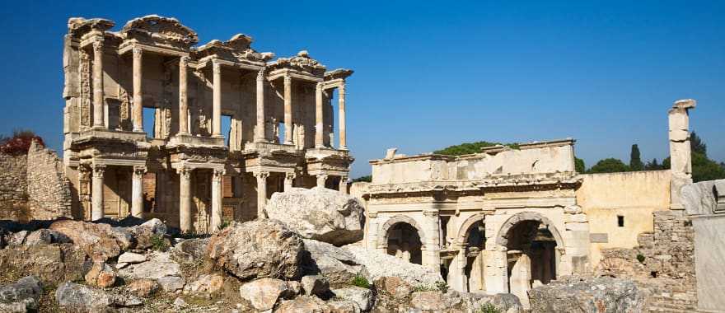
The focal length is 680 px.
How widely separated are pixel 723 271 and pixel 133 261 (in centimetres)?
908

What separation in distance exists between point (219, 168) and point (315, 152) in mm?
6045

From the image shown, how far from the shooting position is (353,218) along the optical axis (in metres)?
13.5

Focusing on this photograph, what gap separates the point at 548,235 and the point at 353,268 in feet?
92.8

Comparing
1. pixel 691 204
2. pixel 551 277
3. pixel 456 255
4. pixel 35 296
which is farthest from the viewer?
pixel 551 277

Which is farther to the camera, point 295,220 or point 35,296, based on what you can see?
point 295,220

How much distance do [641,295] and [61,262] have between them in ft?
31.2

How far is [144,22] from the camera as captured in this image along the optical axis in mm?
29406

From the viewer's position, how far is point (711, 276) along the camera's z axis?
5.24 metres

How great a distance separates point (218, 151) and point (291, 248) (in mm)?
21172

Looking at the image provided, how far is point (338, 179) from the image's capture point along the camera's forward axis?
120 feet

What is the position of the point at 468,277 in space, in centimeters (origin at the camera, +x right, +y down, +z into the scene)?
(442, 507, 2836)

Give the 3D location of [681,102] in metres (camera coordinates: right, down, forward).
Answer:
(9.97, -1.69, 21.22)

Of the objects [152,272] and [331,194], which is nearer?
[152,272]

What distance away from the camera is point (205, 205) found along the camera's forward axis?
3262 cm

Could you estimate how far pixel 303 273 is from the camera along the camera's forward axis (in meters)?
11.3

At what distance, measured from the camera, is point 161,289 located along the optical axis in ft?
34.3

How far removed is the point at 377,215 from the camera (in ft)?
95.1

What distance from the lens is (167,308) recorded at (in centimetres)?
986

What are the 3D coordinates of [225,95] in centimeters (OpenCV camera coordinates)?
(-699, -313, 3462)

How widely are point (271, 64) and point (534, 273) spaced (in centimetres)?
1680

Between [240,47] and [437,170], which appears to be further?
[240,47]

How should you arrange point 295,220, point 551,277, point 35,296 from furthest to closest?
point 551,277
point 295,220
point 35,296
